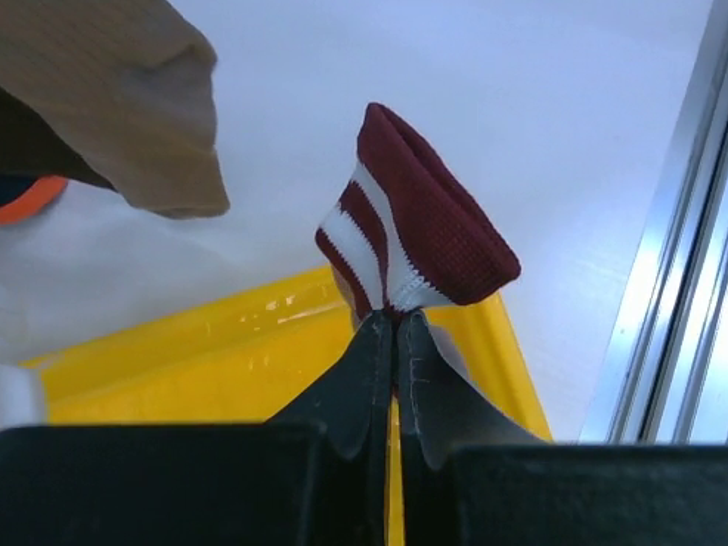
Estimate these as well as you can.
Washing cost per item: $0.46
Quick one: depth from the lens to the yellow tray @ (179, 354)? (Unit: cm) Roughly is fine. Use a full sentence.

The depth at the yellow tray @ (179, 354) is 38 centimetres.

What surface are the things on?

A plain white surface

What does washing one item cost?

$0.46

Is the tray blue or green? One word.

Yellow

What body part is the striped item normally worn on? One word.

Foot

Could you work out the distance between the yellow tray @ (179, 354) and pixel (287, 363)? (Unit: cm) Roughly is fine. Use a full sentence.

Pixel (287, 363) lies at a distance from the yellow tray @ (179, 354) of about 7 centimetres.

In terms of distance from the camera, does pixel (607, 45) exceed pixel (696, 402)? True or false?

True.

